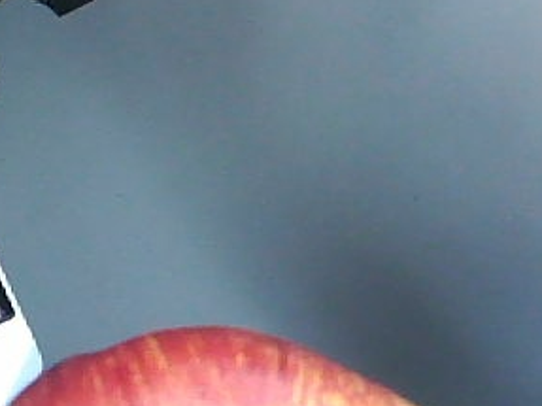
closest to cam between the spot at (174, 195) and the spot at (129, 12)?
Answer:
The spot at (174, 195).
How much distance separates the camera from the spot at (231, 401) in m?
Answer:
0.10 m.
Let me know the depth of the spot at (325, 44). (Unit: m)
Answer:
2.26 m.
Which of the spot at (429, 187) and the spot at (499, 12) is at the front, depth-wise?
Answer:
The spot at (429, 187).
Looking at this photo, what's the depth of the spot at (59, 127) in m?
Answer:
2.07 m.
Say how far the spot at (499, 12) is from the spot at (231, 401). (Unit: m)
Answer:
2.34 m.
